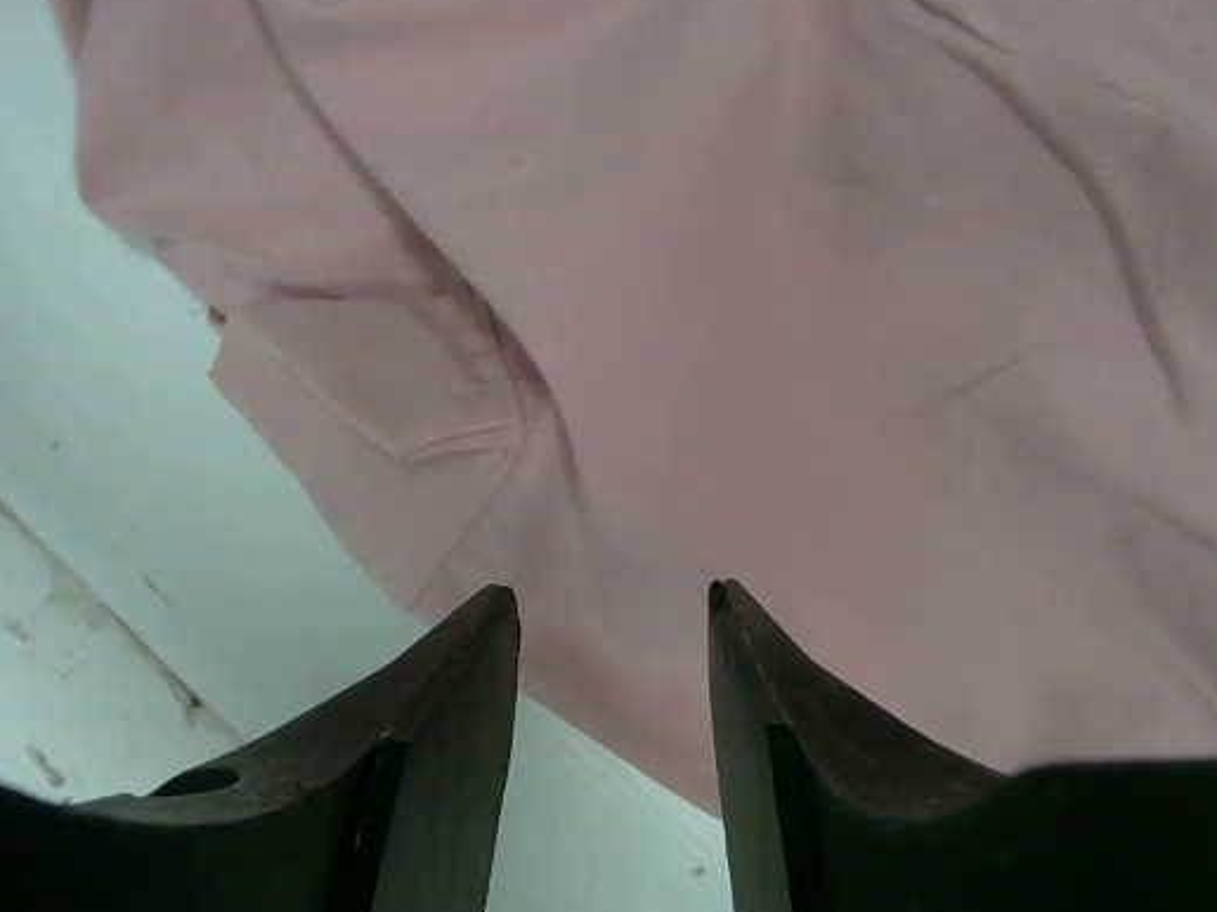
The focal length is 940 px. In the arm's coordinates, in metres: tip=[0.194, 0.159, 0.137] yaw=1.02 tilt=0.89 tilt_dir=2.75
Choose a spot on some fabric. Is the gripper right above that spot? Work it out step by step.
Fabric: pixel (910, 272)
Where the gripper would land: (702, 552)
Error right in the picture ≈ 0.055 m
Error up in the picture ≈ 0.073 m
Picture right, in the arm's axes = (cos(yaw), sin(yaw)) = (cos(1.02), sin(1.02)) = (0.523, 0.852)
Picture up, in the arm's axes = (-sin(yaw), cos(yaw)) = (-0.852, 0.523)
Move = error right · picture right + error up · picture up = 0.055 · (0.523, 0.852) + 0.073 · (-0.852, 0.523) = (-0.033, 0.085) m
New position = tip + move = (0.194, 0.159) + (-0.033, 0.085) = (0.161, 0.244) m
Length of the move = √((-0.033)² + 0.085²) = 0.091 m
Lined up (within 0.02 m)? 0.091 ≥ 0.02, so no
